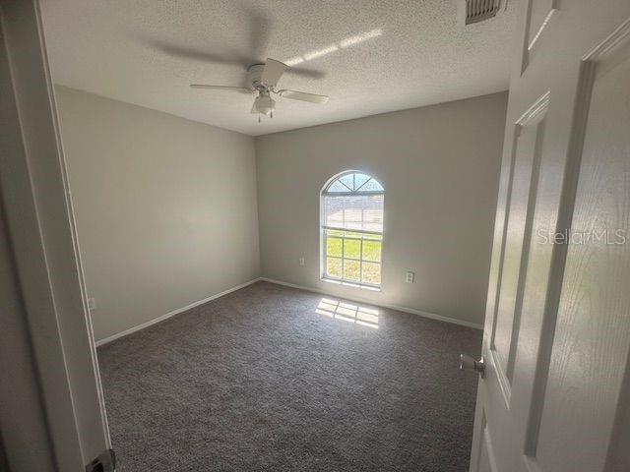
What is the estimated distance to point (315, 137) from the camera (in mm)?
3533

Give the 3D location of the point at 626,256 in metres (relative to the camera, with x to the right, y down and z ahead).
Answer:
(0.35, 0.02, 0.28)

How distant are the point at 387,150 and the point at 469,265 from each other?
1.64 metres

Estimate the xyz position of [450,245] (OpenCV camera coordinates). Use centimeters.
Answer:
(155, 11, 287)

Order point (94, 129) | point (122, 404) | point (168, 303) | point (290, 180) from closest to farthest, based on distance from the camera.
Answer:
1. point (122, 404)
2. point (94, 129)
3. point (168, 303)
4. point (290, 180)

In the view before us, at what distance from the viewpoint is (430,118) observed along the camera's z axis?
9.14ft

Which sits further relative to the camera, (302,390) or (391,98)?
(391,98)

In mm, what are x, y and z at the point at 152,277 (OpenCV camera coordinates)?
(-1935, 497, 2971)

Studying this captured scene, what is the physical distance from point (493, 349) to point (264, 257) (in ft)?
12.6

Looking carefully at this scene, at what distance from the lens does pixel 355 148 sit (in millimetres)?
3273

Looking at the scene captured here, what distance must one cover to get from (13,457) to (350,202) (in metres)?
3.39

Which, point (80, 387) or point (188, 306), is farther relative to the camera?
point (188, 306)

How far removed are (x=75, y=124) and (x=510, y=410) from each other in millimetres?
3457

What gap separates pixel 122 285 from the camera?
272cm

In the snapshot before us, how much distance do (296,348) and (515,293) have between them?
2.19 metres

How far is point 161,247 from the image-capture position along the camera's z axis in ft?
9.98

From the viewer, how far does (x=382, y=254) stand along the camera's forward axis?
3.28 meters

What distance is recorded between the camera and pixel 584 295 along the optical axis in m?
0.36

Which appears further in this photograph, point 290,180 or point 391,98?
point 290,180

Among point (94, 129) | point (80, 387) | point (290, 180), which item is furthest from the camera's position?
point (290, 180)

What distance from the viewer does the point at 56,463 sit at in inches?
16.9

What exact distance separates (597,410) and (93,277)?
11.0 feet

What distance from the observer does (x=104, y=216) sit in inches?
99.7
